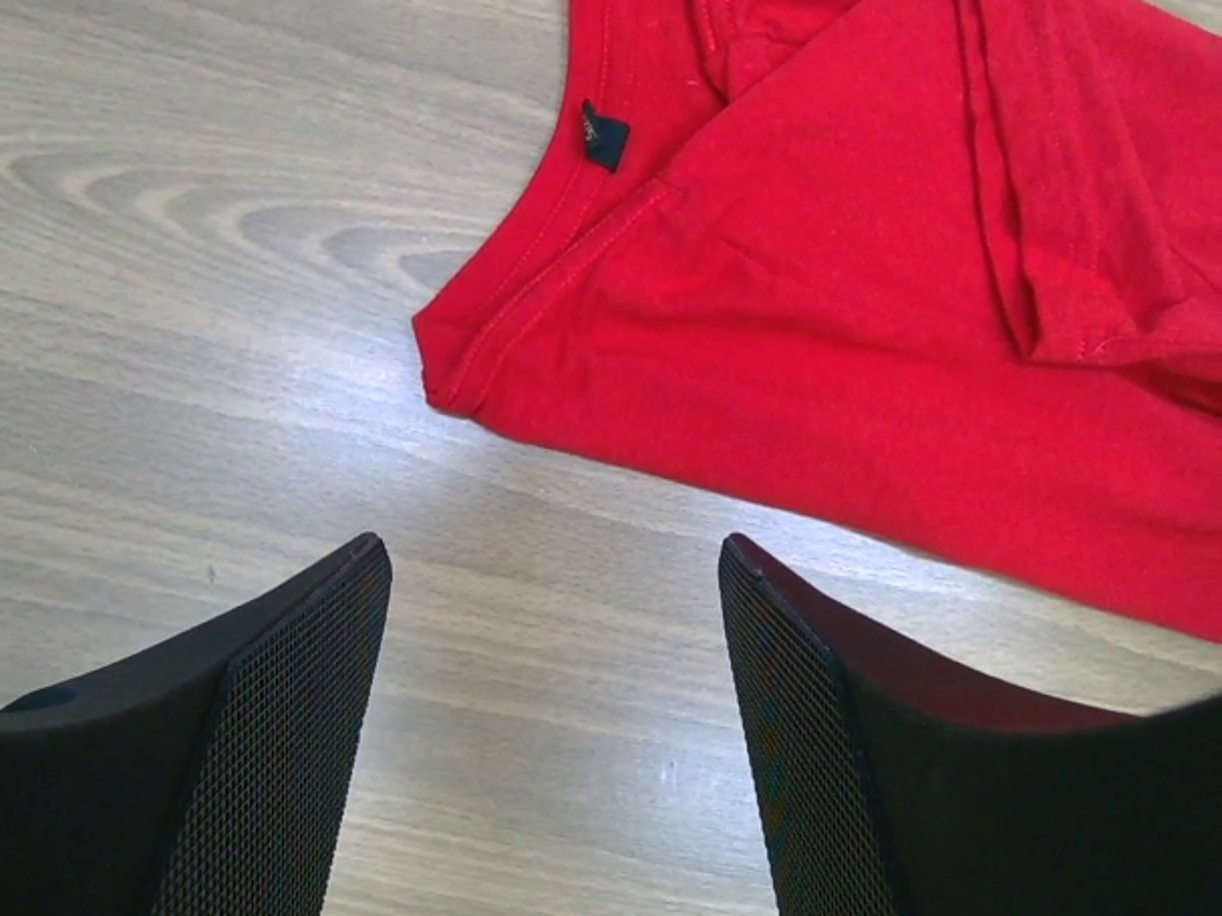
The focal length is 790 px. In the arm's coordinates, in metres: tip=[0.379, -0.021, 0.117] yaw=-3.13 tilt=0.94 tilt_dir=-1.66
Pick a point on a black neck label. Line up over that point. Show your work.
Black neck label: at (606, 133)
Where the gripper would land: (519, 532)
Offset right in the picture ~ 0.026 m
Offset up in the picture ~ 0.126 m
Picture right, in the arm's axes = (cos(yaw), sin(yaw)) = (cos(-3.13), sin(-3.13)) = (-1.000, -0.012)
Picture up, in the arm's axes = (-sin(yaw), cos(yaw)) = (0.012, -1.000)
Move = offset right * picture right + offset up * picture up = 0.026 * (-1.000, -0.012) + 0.126 * (0.012, -1.000) = (-0.024, -0.126) m
New position = tip + move = (0.379, -0.021) + (-0.024, -0.126) = (0.355, -0.147) m
Distance to move = sqrt((-0.024)**2 + (-0.126)**2) = 0.128 m
Lined up already (within 0.02 m)? 0.128 >= 0.02, so no
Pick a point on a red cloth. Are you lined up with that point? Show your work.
Red cloth: at (888, 282)
Where the gripper would land: (519, 532)
Offset right in the picture ~ 0.120 m
Offset up in the picture ~ 0.081 m
Picture right, in the arm's axes = (cos(yaw), sin(yaw)) = (cos(-3.13), sin(-3.13)) = (-1.000, -0.012)
Picture up, in the arm's axes = (-sin(yaw), cos(yaw)) = (0.012, -1.000)
Move = offset right * picture right + offset up * picture up = 0.120 * (-1.000, -0.012) + 0.081 * (0.012, -1.000) = (-0.119, -0.082) m
New position = tip + move = (0.379, -0.021) + (-0.119, -0.082) = (0.260, -0.103) m
Distance to move = sqrt((-0.119)**2 + (-0.082)**2) = 0.145 m
Lined up (within 0.02 m)? 0.145 >= 0.02, so no
